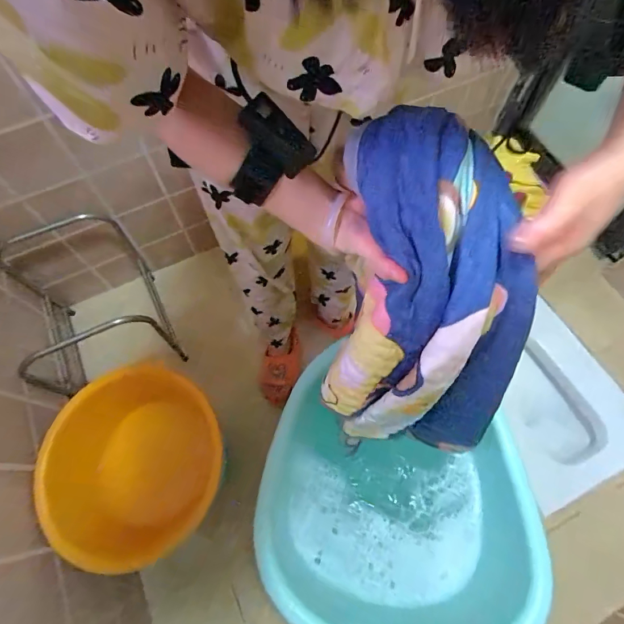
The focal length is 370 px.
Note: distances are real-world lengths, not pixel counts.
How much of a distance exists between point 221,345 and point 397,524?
72.0 centimetres

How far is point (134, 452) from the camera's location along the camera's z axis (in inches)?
32.92

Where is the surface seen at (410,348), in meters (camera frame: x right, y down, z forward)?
(0.091, 0.034, 0.347)

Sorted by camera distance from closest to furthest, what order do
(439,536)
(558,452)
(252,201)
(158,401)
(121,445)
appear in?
1. (252,201)
2. (439,536)
3. (121,445)
4. (158,401)
5. (558,452)

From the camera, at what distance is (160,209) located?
1.045m

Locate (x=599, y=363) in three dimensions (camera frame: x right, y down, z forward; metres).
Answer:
(0.887, 0.159, 1.171)

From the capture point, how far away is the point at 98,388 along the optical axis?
0.772 m

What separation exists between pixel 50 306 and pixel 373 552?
1.040 metres

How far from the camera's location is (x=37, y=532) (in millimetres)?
618

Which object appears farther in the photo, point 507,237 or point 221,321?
point 221,321

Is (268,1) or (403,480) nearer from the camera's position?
(268,1)

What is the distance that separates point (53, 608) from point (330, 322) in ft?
2.715

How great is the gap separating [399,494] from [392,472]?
0.137 feet

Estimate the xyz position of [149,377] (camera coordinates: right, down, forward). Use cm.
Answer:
(-42.1, 16.9, 92.5)

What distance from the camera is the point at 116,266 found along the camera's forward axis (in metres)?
1.186

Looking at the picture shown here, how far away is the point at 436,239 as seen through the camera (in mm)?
276

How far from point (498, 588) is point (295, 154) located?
77.8 cm

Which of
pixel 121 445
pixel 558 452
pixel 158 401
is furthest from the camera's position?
pixel 558 452

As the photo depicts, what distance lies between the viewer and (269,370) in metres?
1.058

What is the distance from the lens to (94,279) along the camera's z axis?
3.700 feet

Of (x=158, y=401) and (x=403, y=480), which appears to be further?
(x=158, y=401)

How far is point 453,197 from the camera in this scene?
10.73 inches

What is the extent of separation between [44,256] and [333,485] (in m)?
0.949
